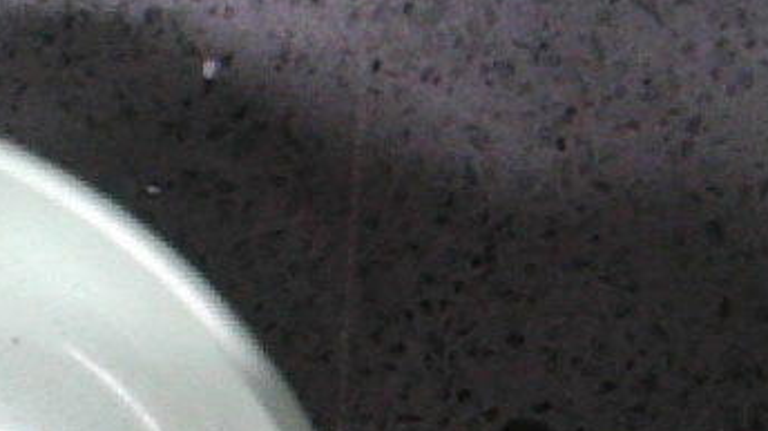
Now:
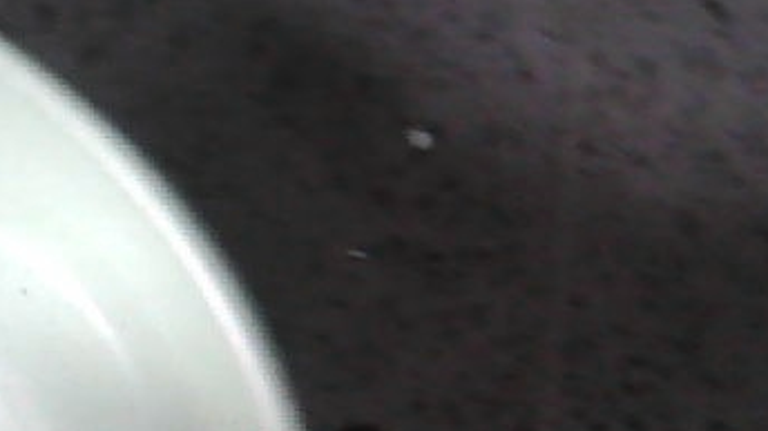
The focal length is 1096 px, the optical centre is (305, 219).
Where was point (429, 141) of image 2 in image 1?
[210, 72]
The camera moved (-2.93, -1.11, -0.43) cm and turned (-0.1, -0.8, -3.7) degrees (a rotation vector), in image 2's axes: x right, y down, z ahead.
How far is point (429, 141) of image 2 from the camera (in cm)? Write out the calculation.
In image 1: (210, 72)
Lens distortion: small
Corrected for the turn = (210, 72) rotated by (0.1, 0.8, 3.7) degrees = (235, 65)
Shift in x = 235 - 429 = -194 px
Pixels from centre = 235 - 305 = -70 px
Depth = (focal length * move right - pixels from centre * move ahead) / shift = (1096 * (-2.93) - (-70) * (-0.43)) / (-194) = (-3211.28 - 30.1) / (-194) = -3241.38 / (-194) = 16.7 cm
